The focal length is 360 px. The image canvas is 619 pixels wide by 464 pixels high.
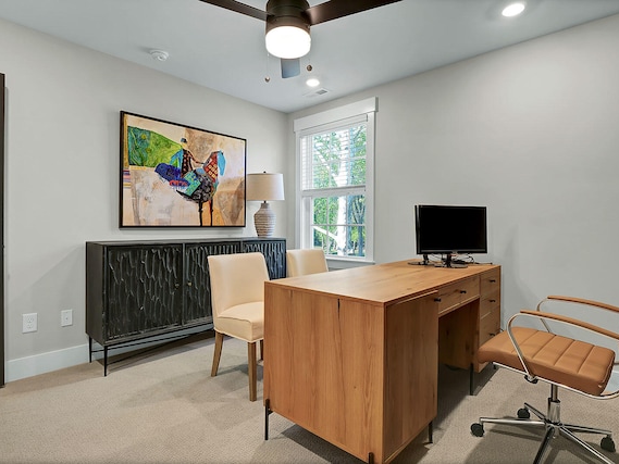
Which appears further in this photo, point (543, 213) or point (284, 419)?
point (543, 213)

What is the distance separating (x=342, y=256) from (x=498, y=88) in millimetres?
2151

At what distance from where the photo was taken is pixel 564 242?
8.54ft

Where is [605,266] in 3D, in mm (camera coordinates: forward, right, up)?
(2449, 2018, -237)

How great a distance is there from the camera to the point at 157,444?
181cm

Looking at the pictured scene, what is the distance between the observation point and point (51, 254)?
271 centimetres

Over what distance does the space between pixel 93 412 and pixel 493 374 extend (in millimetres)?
2706

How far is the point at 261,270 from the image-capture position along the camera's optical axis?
2857 millimetres

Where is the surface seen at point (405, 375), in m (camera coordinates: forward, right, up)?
(1.54, 0.41, -0.61)

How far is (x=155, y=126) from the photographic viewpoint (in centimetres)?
322

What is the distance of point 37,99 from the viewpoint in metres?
2.63

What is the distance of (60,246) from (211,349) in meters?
1.46

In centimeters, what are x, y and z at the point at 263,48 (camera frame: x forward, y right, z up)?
(285, -36, 145)

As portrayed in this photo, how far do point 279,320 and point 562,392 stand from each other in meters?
2.04

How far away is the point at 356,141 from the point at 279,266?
1563mm

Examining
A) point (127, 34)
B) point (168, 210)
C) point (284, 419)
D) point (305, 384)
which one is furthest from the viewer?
point (168, 210)

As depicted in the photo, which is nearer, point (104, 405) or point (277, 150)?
point (104, 405)

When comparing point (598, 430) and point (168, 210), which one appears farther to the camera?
point (168, 210)

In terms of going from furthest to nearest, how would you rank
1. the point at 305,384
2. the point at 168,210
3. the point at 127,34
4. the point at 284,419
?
the point at 168,210 → the point at 127,34 → the point at 284,419 → the point at 305,384

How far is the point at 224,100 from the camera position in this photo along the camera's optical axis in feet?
12.5

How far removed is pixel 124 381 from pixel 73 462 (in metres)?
0.91

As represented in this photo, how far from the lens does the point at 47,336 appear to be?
107 inches

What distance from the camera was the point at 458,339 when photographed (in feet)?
8.29
